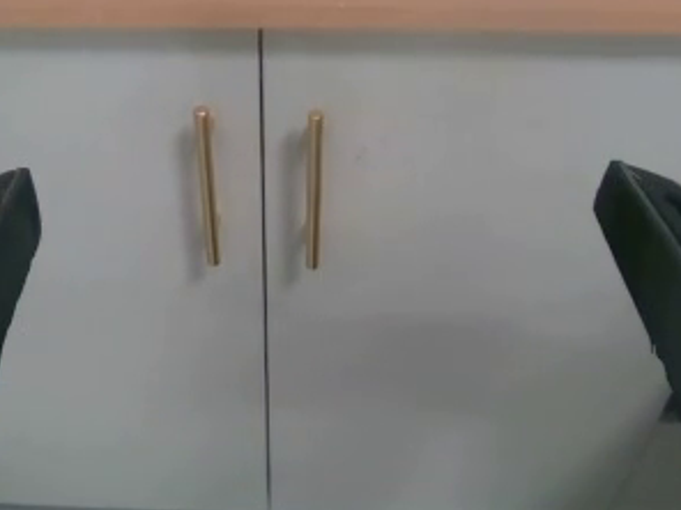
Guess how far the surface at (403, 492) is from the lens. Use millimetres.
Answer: 955 mm, roughly.
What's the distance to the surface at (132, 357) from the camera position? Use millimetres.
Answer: Depth: 748 mm.
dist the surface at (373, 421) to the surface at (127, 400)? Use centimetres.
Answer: 26.8 cm
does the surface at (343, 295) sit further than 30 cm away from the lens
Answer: yes
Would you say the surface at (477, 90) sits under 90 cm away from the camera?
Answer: yes
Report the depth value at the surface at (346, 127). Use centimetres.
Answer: I'd say 56.6 cm.
